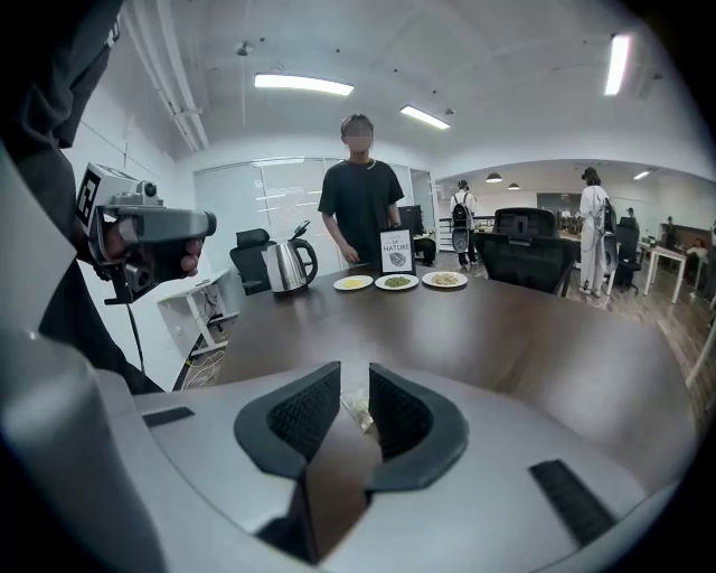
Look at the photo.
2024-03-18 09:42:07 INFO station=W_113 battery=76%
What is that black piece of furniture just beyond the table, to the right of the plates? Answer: An office chair
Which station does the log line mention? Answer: The log line gives the station as W_113.
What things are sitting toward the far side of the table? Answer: A metal kettle, three plates of food, a framed sign
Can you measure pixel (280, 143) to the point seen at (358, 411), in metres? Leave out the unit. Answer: 3.55
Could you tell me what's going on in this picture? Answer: A wide fisheye view from behind a black gripper looks across a dark table in a white-walled office. Someone in a black T-shirt stands at the far side of the table, near a few items set out on it. More people and office chairs can be seen in the background, and a hand holds a grey device at the left.
